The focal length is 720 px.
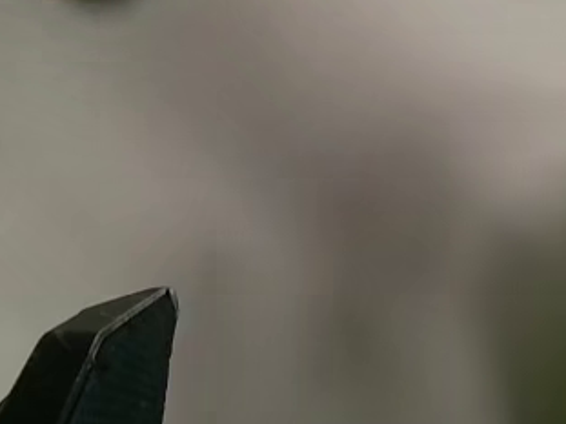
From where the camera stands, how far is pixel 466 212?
18.1 centimetres

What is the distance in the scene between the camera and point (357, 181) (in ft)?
0.57

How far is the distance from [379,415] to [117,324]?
0.09 m

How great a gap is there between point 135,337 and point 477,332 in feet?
0.35

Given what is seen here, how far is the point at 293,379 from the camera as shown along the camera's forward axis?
15.1cm

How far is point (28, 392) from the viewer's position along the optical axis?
6.9 centimetres

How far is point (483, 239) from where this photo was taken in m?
0.18

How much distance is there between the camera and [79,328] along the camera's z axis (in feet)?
0.26

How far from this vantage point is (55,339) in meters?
0.08

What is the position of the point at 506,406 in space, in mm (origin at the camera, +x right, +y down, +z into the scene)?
(53, 46, 165)

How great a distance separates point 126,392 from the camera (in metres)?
0.08

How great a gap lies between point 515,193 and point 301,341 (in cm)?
7.4

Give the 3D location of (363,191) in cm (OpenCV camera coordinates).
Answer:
(2.0, -0.5, 17.4)

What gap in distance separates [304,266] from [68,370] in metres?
0.10

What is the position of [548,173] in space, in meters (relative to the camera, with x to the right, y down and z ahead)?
(0.073, -0.010, 0.194)

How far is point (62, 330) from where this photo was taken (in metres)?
0.08
